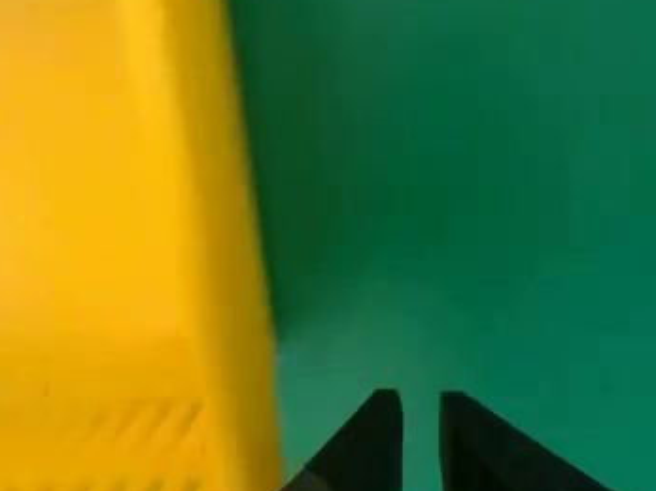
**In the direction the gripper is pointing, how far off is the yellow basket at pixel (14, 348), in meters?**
0.044 m.

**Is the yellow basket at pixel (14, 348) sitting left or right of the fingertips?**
Left.

